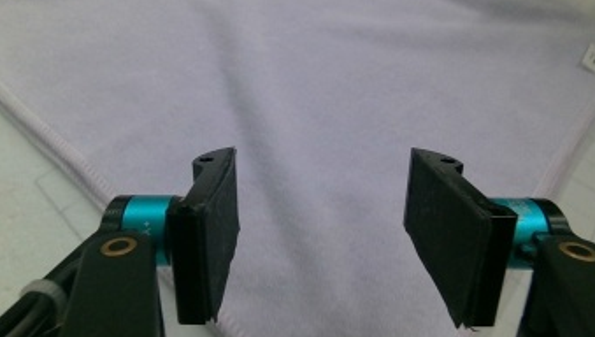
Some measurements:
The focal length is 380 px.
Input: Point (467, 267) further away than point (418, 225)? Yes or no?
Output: no
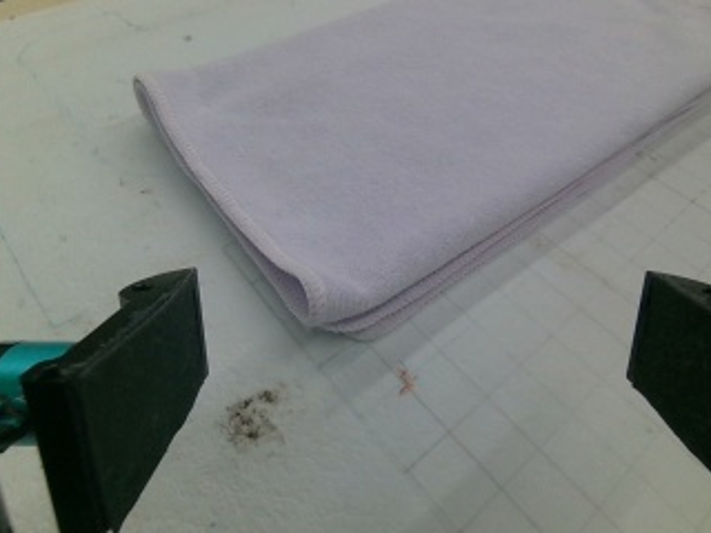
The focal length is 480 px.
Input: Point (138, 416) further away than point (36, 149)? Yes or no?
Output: no
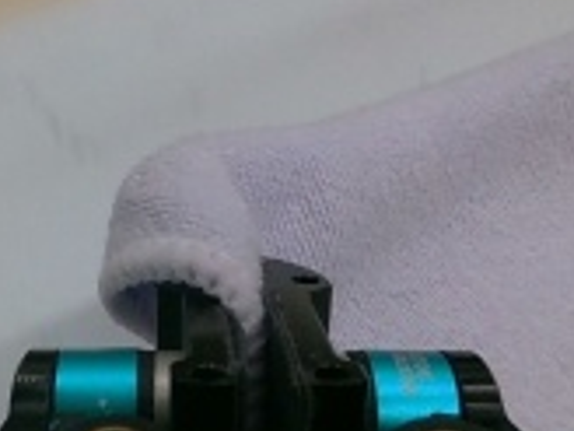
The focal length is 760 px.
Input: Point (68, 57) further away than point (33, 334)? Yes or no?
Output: yes
